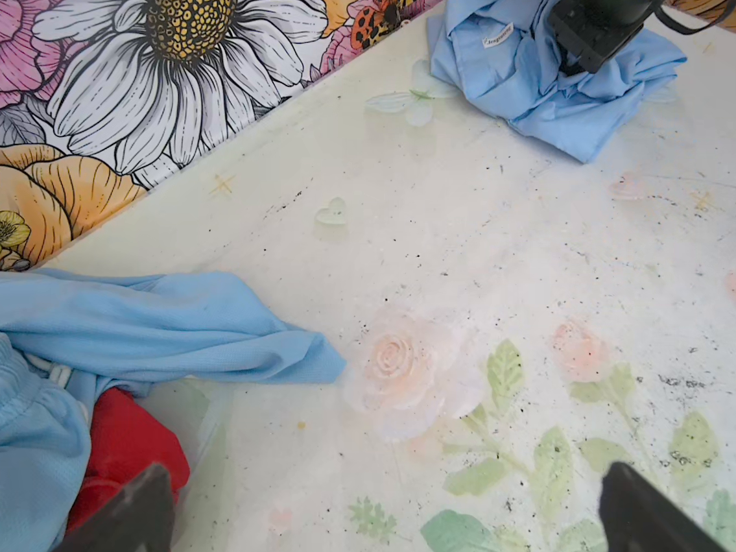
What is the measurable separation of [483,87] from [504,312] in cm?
25.0

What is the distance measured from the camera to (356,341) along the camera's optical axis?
15.06 inches

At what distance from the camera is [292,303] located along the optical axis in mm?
410

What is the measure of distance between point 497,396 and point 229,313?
22.7 centimetres

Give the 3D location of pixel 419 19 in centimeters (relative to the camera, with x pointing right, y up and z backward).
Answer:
(7.3, 33.9, -58.9)

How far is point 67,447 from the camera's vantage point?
27.6 centimetres

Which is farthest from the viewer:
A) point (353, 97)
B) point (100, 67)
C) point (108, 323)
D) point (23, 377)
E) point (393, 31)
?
point (393, 31)

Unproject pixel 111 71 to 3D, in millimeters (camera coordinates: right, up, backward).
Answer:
(-247, 186, -424)

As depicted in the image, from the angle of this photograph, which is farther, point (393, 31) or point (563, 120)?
point (393, 31)

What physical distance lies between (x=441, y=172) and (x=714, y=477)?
0.325m

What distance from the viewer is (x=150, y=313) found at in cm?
35.3

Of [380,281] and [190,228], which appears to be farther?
[190,228]

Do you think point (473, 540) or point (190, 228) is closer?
point (473, 540)

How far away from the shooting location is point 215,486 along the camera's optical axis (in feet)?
1.133

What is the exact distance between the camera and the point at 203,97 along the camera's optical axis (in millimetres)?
498

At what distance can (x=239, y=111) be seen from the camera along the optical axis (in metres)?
0.537

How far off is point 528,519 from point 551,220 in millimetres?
241

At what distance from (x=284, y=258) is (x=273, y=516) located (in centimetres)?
20.6

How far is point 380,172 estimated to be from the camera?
46.8 cm

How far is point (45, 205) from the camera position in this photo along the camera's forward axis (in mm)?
466

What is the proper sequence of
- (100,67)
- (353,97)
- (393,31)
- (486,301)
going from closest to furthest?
(486,301)
(100,67)
(353,97)
(393,31)

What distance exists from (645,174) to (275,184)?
38.6 centimetres

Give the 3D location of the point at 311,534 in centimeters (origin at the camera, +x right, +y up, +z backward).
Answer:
(-3.8, -16.8, -32.1)
